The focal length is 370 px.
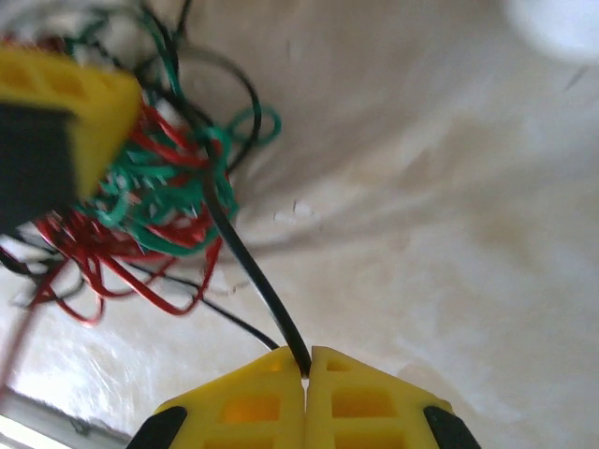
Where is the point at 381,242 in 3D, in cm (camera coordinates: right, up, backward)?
(3.6, -0.6, -16.1)

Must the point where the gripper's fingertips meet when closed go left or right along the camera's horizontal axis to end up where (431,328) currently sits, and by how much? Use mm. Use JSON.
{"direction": "right", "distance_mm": 56}

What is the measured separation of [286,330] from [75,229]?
4.29 inches

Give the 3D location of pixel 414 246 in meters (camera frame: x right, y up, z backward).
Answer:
(0.049, -0.008, -0.158)

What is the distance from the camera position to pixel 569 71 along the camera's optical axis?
140mm

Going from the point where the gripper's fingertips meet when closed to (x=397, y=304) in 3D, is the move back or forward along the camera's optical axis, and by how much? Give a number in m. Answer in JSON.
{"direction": "forward", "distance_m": 0.067}

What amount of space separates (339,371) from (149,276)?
14.2 cm

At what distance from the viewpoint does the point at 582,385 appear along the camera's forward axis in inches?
5.61

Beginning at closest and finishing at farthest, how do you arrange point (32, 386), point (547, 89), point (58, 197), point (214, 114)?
point (58, 197)
point (547, 89)
point (214, 114)
point (32, 386)

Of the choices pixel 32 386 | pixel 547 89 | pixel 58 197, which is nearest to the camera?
pixel 58 197

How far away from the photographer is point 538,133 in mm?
143

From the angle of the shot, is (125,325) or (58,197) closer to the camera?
(58,197)

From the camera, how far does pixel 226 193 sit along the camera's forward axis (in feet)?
0.528

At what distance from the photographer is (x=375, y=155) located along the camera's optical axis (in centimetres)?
16.0

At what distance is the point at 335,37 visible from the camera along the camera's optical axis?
16.3cm

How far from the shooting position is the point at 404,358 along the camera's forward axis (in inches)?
6.30

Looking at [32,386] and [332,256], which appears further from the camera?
[32,386]

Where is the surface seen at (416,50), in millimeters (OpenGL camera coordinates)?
(49, 75, -154)

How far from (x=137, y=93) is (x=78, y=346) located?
0.162 meters

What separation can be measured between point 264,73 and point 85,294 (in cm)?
15.4

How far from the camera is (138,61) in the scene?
0.190 metres

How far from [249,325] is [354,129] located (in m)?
0.105

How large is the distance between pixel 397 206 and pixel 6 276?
23.1cm

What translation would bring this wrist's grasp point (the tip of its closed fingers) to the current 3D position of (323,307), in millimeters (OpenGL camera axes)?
(10, -1, -76)

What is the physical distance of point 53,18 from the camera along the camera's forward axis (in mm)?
204

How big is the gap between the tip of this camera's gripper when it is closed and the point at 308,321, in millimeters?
78
